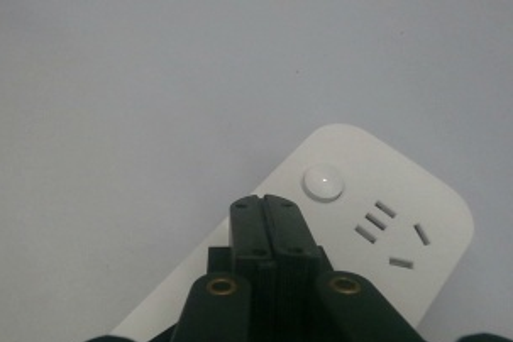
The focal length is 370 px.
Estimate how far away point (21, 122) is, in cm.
18.3
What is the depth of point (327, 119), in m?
0.188
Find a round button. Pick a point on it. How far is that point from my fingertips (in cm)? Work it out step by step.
Where the fingertips would meet: pixel (250, 224), depth: about 11.2 cm
Round button: pixel (322, 182), depth: about 13.2 cm
Ahead = object depth - fingertip depth = 13.2 - 11.2 = 2.0 cm
Right of the fingertips: about 2.7 cm
Down from the fingertips: about -1.4 cm
Distance = sqrt(ahead^2 + right^2 + down^2) = sqrt(2.0^2 + 2.7^2 + (-1.4)^2) = 3.6 cm
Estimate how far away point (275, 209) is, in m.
0.093
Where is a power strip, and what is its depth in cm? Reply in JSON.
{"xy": [390, 220], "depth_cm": 12.7}
